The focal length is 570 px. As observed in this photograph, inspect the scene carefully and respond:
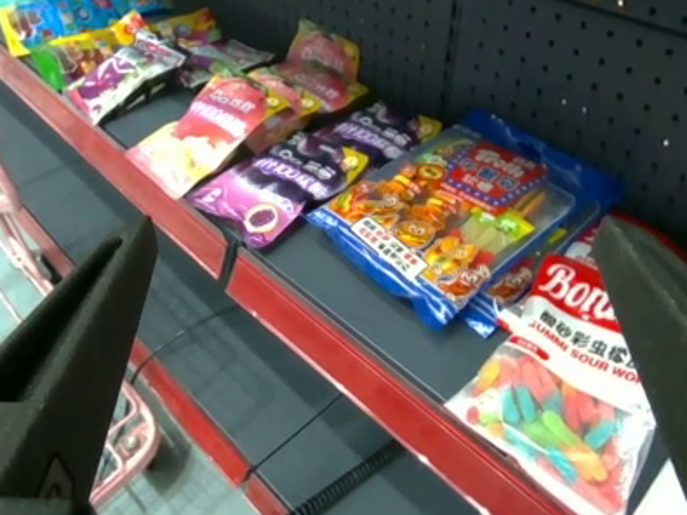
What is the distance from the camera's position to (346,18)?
68.0cm

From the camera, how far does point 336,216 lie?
496 millimetres

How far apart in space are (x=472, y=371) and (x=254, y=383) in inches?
20.95

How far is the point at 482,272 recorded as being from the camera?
0.44m

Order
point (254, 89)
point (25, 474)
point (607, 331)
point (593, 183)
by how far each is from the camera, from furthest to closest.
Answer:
point (254, 89)
point (593, 183)
point (607, 331)
point (25, 474)

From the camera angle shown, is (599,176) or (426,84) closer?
(599,176)

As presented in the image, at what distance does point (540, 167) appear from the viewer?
0.53 meters

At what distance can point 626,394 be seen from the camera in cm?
37.2

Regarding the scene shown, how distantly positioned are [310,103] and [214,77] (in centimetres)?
11.9

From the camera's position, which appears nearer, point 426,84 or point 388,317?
point 388,317

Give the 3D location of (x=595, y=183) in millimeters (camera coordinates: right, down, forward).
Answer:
(228, -67, 523)

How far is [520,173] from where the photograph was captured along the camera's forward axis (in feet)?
1.72

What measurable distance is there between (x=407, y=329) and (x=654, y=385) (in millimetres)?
346

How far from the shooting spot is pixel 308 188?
21.70 inches

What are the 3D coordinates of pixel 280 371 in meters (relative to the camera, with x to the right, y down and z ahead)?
(-0.097, 0.180, 0.904)

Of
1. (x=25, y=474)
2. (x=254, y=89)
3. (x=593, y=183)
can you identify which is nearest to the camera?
(x=25, y=474)

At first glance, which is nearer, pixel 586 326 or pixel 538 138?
pixel 586 326

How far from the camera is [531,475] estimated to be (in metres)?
0.36

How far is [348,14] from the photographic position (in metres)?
0.67

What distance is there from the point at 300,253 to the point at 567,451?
0.26 metres

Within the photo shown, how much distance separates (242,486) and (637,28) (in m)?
0.72

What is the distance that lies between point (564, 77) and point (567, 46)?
0.094 ft

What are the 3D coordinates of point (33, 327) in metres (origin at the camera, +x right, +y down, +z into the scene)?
(-0.048, 0.011, 0.087)
